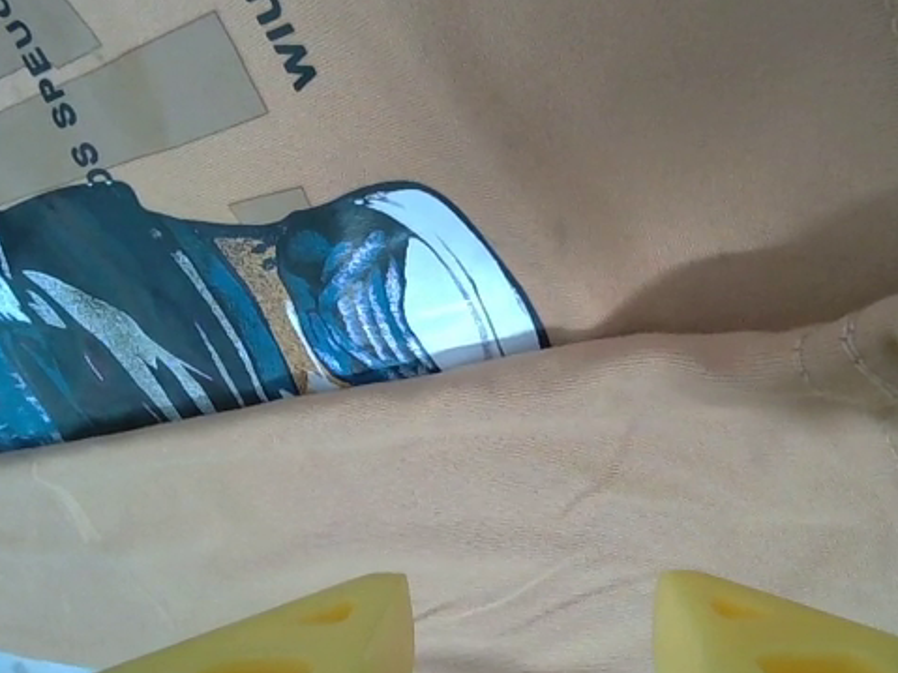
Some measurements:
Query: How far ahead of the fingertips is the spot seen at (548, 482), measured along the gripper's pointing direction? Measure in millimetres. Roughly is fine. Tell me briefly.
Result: 51mm forward.
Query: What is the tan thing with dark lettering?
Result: A piece of printed fabric, possibly a shirt.
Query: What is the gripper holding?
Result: The gripper is open and isn't holding anything.
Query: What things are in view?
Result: A folded tan printed cloth and two yellow gripper fingers.
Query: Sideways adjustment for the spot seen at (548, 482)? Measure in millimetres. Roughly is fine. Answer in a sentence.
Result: That's 4mm to the right.
